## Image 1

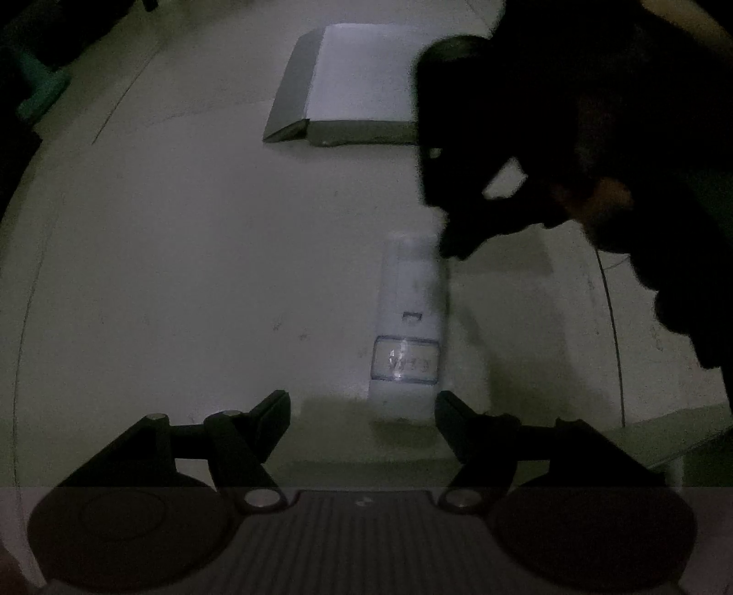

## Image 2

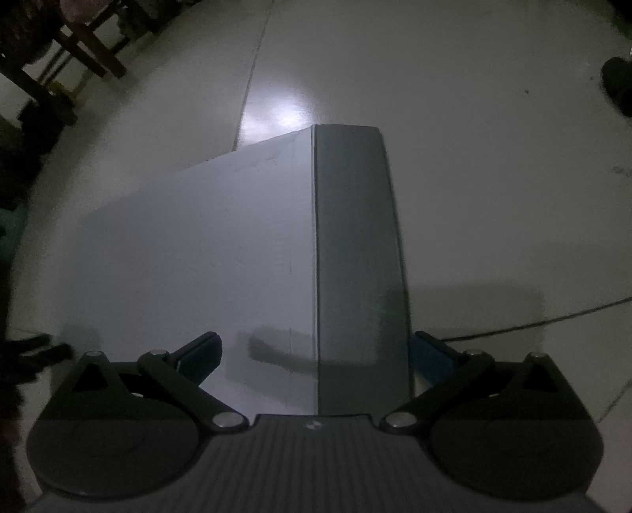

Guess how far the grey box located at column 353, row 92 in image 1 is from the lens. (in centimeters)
Around 28.1 cm.
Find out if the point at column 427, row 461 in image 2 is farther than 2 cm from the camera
yep
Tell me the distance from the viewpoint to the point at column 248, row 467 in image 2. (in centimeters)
Approximately 4.1 cm.
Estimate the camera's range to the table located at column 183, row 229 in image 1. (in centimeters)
About 25.8 cm from the camera.
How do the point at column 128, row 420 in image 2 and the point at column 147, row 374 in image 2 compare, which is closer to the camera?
The point at column 128, row 420 in image 2 is in front.
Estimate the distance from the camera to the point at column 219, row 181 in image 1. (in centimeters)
The camera is 27.5 cm from the point at column 219, row 181 in image 1.
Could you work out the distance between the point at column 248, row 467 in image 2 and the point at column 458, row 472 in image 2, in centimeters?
Around 3.6 cm, point to point.
